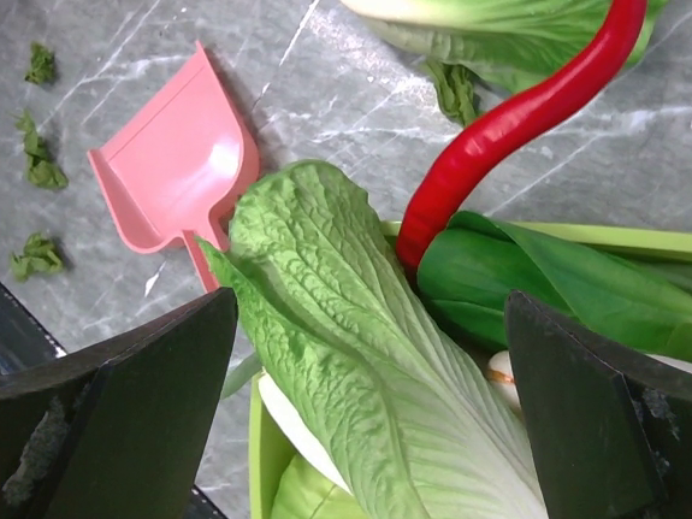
Should a gripper that must stay clear of the red chili at (533,112) avoid moving left from the dustpan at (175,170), as seen by the camera?
A. yes B. no
=> B. no
A tool is carried from the red chili at (533,112) straight over to the dustpan. Does it head left or right in the picture?
A. left B. right
=> A. left
